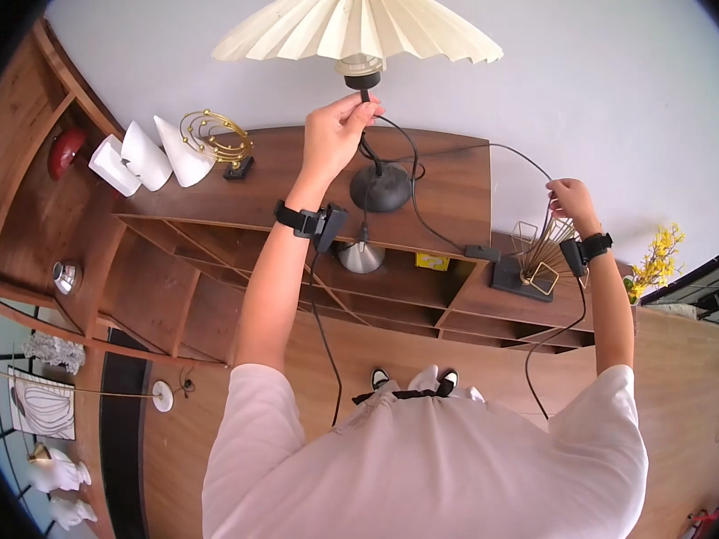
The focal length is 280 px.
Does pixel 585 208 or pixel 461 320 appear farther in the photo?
pixel 461 320

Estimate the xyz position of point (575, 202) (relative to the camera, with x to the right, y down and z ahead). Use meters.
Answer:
(0.380, -0.121, 0.370)

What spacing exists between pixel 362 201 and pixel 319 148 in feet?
0.58

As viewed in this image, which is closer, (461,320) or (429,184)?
(429,184)

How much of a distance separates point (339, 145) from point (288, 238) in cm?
13.1

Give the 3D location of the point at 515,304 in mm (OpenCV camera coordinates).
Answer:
(483, 108, 757)

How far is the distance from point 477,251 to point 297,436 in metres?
0.37

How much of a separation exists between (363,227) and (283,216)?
5.78 inches

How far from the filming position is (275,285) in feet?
1.10

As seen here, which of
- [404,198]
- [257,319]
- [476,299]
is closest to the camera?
[257,319]

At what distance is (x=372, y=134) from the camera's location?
57.4cm

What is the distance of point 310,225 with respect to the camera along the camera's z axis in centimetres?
35.0

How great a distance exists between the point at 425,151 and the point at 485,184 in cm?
14.0

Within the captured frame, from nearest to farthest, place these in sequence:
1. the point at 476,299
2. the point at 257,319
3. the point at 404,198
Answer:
the point at 257,319, the point at 404,198, the point at 476,299

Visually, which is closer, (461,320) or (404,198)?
(404,198)

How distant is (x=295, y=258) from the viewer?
0.35 m

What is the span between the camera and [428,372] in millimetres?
575

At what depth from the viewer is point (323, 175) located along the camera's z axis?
12.85 inches

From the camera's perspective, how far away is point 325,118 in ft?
1.00

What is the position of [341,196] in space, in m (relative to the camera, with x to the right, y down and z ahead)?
(-0.033, -0.131, 0.485)

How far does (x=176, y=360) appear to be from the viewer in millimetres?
1675

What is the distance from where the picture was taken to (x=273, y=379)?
0.987 ft

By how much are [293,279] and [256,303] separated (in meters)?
0.06
